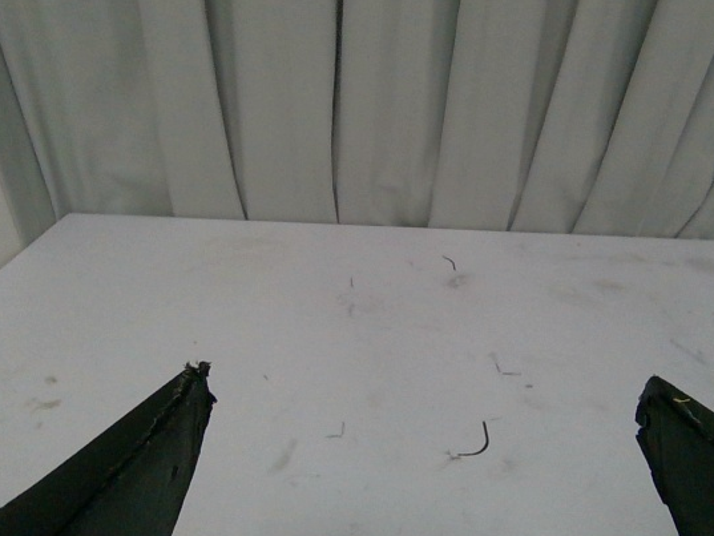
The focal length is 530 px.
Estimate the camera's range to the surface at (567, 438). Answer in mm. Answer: Around 420 millimeters.
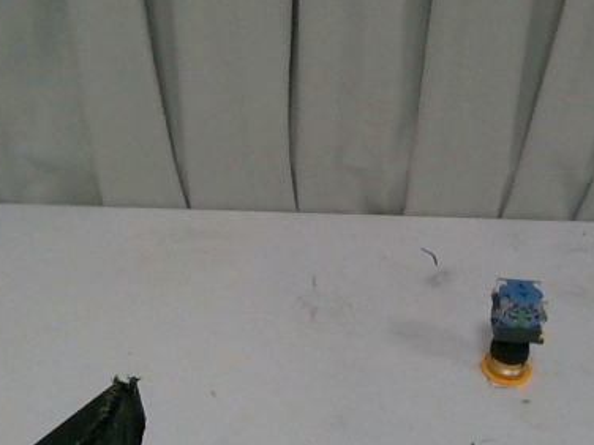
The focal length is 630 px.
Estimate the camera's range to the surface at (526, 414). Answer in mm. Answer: Around 446 millimeters.
